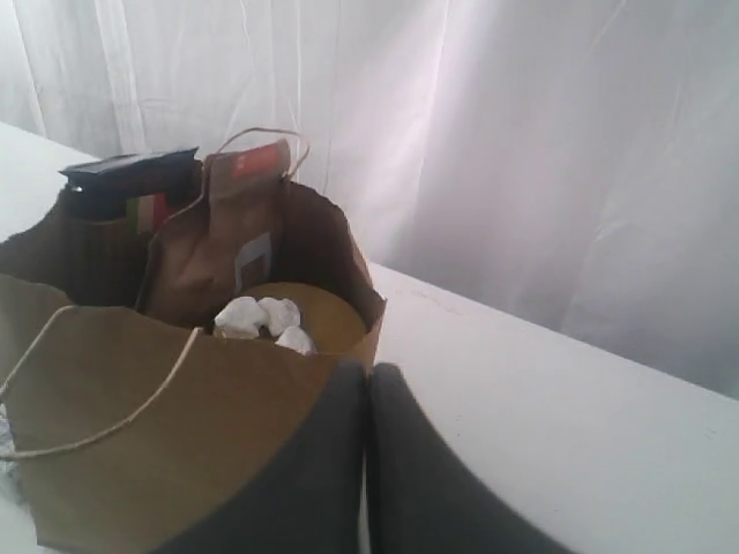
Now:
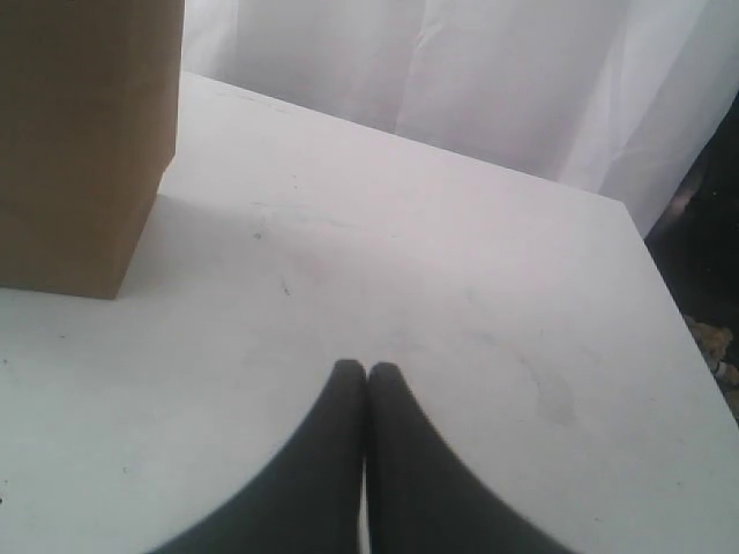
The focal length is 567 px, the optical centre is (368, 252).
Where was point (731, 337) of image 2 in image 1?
out of view
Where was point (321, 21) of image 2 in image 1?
[501, 213]
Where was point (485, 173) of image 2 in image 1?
[676, 392]
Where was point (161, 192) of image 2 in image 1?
hidden
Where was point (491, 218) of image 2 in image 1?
[679, 474]
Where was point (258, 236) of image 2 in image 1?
hidden
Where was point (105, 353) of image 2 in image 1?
out of view
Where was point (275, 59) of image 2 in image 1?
[455, 242]
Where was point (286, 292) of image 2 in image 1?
out of view
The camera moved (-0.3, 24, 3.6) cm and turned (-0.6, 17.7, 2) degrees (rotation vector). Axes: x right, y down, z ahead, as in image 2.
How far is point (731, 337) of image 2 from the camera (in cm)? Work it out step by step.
In image 1: out of view, so can't triangulate
Depth ≈ 152.1 cm
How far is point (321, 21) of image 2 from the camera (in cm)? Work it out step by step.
In image 1: (501, 213)
Lens distortion: small
Corrected for the turn = (501, 213) rotated by (0.6, -17.7, -2) degrees = (322, 206)
Parallax in y = 206 - 21 = 185 px
Pixels from centre = 206 - 252 = -46 px
Depth = (focal length · move down - pixels from centre · move ahead) / parallax = (567 · 24 - (-46) · 3.6) / 185 = (13608 - (-165.6)) / 185 = 13773.6 / 185 = 74.5 cm
